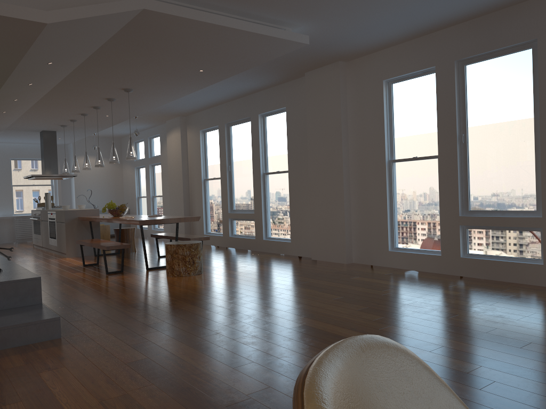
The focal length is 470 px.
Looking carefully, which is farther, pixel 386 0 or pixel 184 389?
pixel 386 0

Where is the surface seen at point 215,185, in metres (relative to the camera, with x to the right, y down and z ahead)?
(-1.14, -0.39, 9.37)

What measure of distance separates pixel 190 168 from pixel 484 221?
655cm

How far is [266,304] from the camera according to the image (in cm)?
417

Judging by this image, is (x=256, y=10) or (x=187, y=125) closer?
(x=256, y=10)

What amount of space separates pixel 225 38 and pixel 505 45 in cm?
276

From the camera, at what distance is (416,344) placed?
9.64 ft

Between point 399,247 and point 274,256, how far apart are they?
7.02 feet

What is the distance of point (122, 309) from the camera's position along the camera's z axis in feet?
13.8

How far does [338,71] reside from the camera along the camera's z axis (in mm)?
6286

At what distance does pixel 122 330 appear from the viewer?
11.5 feet

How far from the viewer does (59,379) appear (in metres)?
2.58

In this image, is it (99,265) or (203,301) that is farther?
(99,265)

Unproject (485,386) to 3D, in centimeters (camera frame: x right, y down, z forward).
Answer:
(102, 88, 228)

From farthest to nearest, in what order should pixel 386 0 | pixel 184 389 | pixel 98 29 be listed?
pixel 386 0, pixel 98 29, pixel 184 389

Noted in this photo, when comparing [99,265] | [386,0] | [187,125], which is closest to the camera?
[386,0]

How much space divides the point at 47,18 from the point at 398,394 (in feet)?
12.0

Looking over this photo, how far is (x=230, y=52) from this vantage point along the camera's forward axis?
5.12 m

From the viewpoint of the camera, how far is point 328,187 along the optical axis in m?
6.54

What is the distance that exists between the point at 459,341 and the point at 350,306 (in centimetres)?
114

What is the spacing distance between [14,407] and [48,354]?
787 millimetres

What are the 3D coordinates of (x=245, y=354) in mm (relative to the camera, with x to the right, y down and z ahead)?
(-167, 912, 2874)

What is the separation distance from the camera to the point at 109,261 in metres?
7.52
